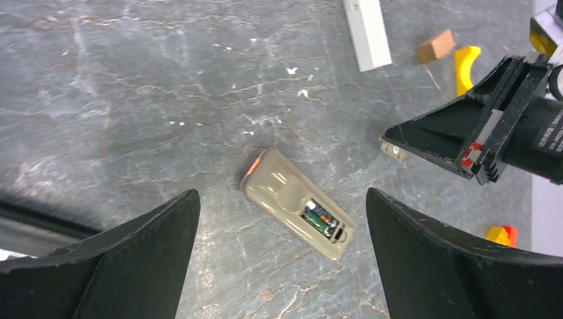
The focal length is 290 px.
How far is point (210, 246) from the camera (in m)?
0.24
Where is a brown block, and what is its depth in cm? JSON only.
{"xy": [437, 46], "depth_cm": 36.7}
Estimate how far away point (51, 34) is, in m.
0.18
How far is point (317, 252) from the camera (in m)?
0.30
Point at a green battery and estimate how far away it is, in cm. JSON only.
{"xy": [311, 217], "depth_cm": 26.8}
